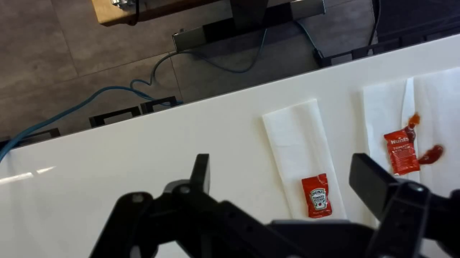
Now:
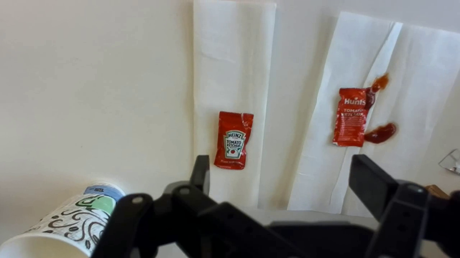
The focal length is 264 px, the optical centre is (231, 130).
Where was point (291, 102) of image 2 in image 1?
[351, 156]
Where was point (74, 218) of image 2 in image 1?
out of view
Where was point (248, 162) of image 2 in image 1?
[334, 207]
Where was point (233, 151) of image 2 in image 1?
[320, 204]
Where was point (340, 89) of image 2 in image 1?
[384, 135]
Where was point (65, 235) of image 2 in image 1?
out of view
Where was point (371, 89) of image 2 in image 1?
[408, 127]
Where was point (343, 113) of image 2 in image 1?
[393, 151]
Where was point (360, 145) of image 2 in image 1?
[418, 169]
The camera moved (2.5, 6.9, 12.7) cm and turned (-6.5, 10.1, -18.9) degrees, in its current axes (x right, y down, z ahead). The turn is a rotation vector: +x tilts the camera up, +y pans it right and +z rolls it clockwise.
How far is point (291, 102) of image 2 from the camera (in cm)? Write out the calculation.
In image 1: (351, 156)
Lens distortion: small
Corrected for the turn = (351, 156) rotated by (6.5, -10.1, 18.9) degrees = (289, 153)
Shift in y = 153 - 102 = 51 px
Pixels from centre = 153 - 130 = 23 px
Depth = (focal length · move down - pixels from centre · move ahead) / shift = (264 · 6.9 - 23 · 12.7) / 51 = (1821.6 - 292.1) / 51 = 1529.5 / 51 = 30.0 cm
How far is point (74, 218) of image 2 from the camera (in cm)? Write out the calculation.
In image 1: out of view, so can't triangulate
Depth by eye ≈ 24.0 cm
